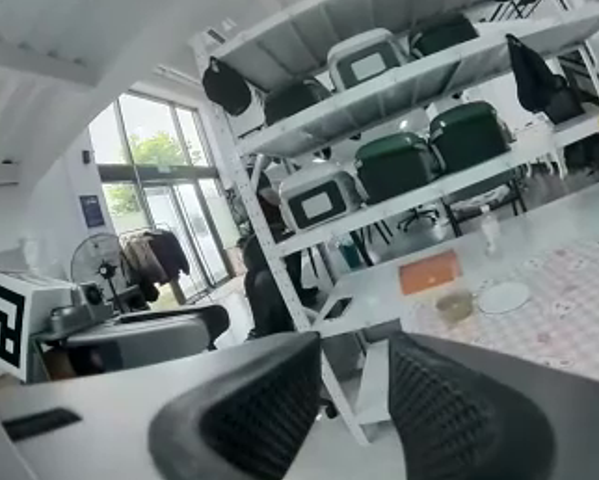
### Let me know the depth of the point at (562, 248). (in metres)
0.710

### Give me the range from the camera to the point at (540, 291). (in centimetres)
61.3

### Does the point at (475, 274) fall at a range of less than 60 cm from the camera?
no

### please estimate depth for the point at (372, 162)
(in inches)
40.6

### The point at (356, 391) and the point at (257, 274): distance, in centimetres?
98.6

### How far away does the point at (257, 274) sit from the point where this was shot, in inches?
50.2

